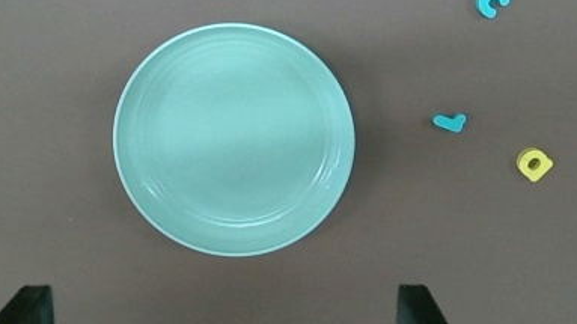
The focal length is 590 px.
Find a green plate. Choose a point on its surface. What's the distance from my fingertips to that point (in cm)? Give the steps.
Where the fingertips would meet: pixel (227, 298), depth ≈ 16.4 cm
Green plate: pixel (234, 142), depth ≈ 50.0 cm
Ahead = object depth − fingertip depth = 50.0 − 16.4 = 33.6 cm
Right of the fingertips ≈ -1.5 cm
Down from the fingertips ≈ -0.7 cm
Straight-line distance = √(ahead² + right² + down²) = √(33.6² + (-1.5)² + (-0.7)²) = 33.6 cm
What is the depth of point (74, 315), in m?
0.537
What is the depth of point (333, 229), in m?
0.517
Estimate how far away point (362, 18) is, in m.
0.483
